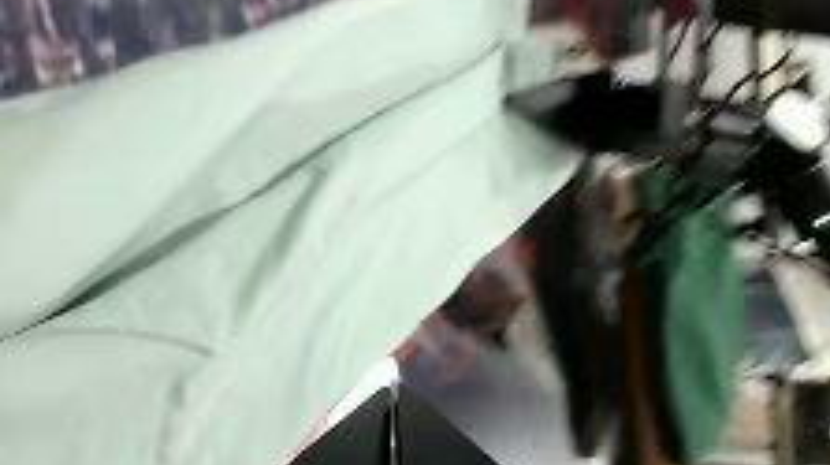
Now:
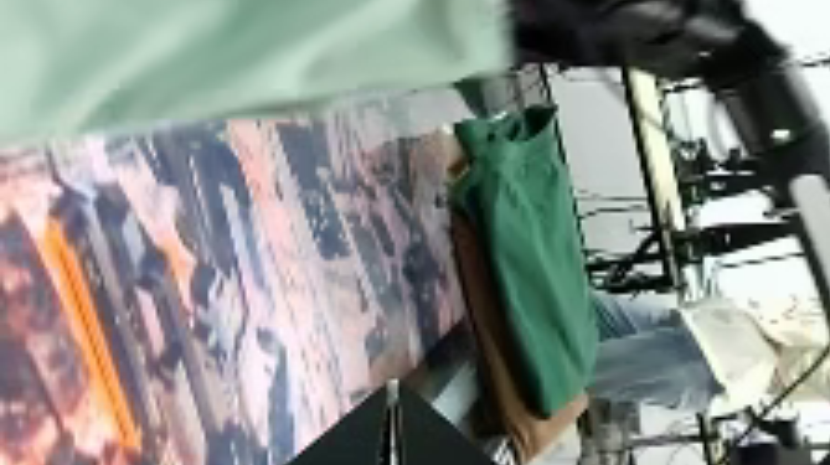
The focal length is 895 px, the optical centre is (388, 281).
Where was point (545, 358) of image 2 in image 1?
[691, 418]
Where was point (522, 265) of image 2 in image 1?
[687, 332]
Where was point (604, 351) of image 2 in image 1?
hidden
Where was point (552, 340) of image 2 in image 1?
[701, 398]
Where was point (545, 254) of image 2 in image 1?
[709, 317]
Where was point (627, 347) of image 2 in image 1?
hidden
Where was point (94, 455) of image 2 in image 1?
out of view
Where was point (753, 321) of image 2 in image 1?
out of view
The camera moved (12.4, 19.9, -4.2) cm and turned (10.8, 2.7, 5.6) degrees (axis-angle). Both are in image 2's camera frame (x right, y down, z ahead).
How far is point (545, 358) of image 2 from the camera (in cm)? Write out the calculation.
Same point in image 1: (691, 418)
Lens distortion: small
Without the rotation = (691, 418) rotated by (-10.8, -2.7, -5.6) degrees = (678, 564)
Parallax in y = 564 - 358 = 206 px
Pixels from centre = 564 - 281 = 283 px
Depth = (focal length × move down - pixels from centre × move ahead) / parallax = (895 × 19.9 - 283 × (-4.2)) / 206 = (17810.5 - (-1188.6)) / 206 = 18999.1 / 206 = 92.2 cm
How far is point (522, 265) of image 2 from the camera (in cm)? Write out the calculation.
Same point in image 1: (687, 332)
Lens distortion: small
Without the rotation = (687, 332) rotated by (-10.8, -2.7, -5.6) degrees = (660, 475)
Parallax in y = 475 - 265 = 210 px
Pixels from centre = 475 - 281 = 194 px
Depth = (focal length × move down - pixels from centre × move ahead) / parallax = (895 × 19.9 - 194 × (-4.2)) / 210 = (17810.5 - (-814.8)) / 210 = 18625.3 / 210 = 88.7 cm
